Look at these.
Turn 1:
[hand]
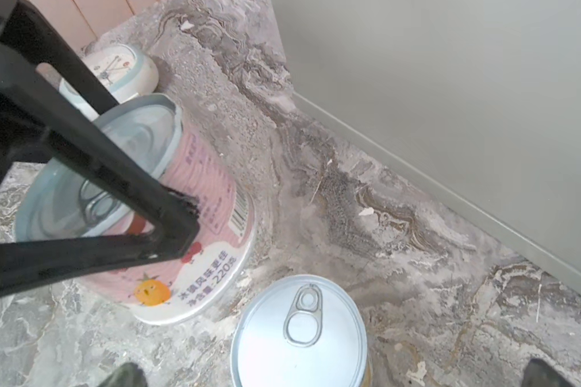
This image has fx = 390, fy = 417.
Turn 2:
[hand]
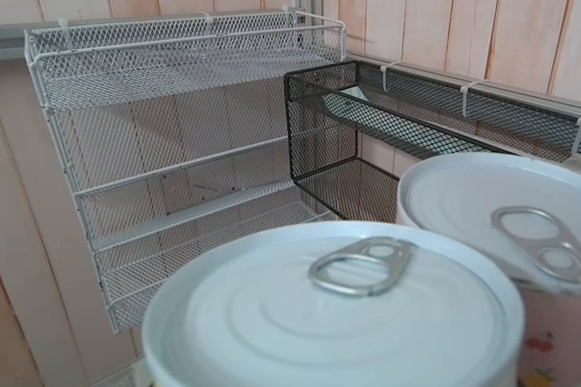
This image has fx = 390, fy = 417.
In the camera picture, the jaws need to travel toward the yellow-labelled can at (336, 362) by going up.
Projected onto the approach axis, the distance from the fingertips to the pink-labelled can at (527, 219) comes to 4 cm.
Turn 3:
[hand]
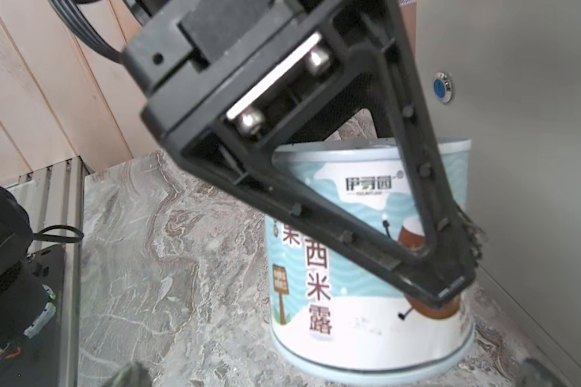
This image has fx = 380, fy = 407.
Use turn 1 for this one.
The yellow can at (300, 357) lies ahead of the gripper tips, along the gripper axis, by 8 cm.
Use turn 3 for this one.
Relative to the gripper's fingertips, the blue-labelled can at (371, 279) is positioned 1 cm to the right, 1 cm up and 2 cm forward.
